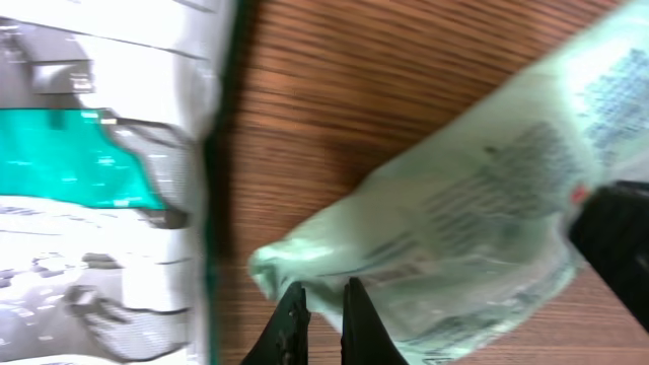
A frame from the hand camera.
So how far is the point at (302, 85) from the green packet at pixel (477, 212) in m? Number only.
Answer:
0.062
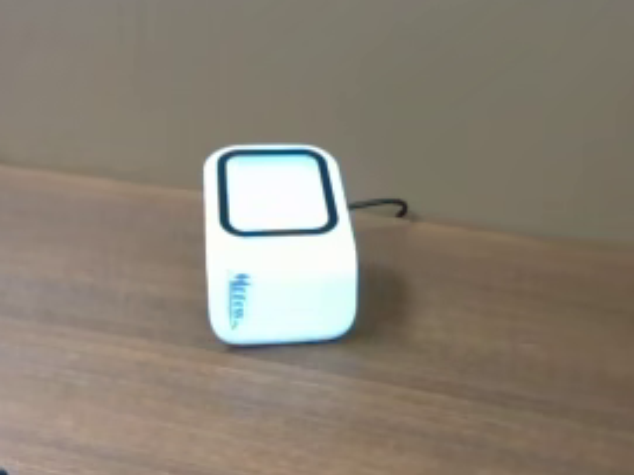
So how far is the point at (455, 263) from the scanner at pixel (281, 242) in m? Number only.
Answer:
0.168
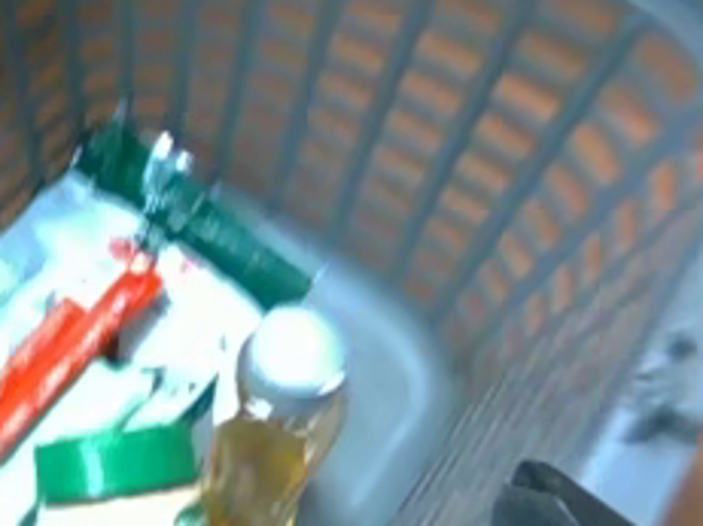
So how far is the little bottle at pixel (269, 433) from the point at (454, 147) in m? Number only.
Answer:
0.149
